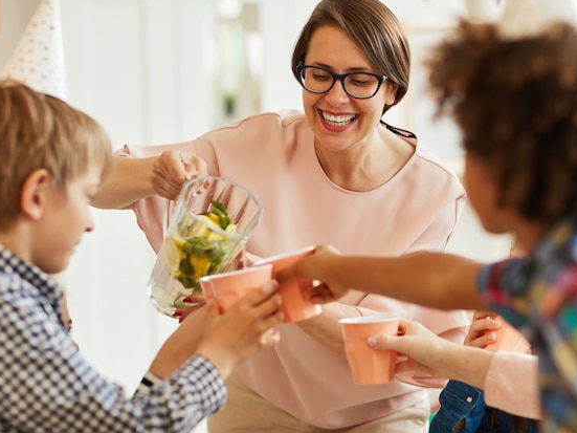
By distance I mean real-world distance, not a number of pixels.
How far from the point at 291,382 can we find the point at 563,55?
1.17m

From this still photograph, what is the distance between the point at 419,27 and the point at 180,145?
69.9 inches

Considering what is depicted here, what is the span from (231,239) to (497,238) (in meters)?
2.52

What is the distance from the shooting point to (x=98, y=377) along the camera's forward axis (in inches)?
44.8

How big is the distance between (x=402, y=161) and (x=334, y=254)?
781mm

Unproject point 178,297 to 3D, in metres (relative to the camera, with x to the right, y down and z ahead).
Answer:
(-0.19, 0.14, 1.54)

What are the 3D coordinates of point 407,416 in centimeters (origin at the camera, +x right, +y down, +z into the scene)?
(26, 44, 195)

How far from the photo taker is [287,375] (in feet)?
6.33

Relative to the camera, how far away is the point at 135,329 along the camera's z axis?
347 cm

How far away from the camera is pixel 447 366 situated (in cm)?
156

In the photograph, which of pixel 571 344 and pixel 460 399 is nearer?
pixel 571 344

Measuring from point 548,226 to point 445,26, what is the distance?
8.91 ft

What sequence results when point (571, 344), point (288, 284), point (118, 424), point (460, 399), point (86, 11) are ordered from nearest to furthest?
point (571, 344) < point (118, 424) < point (288, 284) < point (460, 399) < point (86, 11)

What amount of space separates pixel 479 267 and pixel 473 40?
28 centimetres

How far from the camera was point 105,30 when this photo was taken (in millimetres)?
3344

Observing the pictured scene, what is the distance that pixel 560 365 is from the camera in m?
0.87

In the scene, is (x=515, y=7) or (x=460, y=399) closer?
(x=515, y=7)

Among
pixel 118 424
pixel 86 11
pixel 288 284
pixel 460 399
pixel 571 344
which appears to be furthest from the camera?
pixel 86 11

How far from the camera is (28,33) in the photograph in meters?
2.05

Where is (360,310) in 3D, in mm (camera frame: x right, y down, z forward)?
(147, 192, 1821)

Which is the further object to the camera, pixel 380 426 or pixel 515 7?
pixel 380 426

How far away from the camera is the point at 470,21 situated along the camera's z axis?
105cm

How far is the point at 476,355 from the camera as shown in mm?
1543
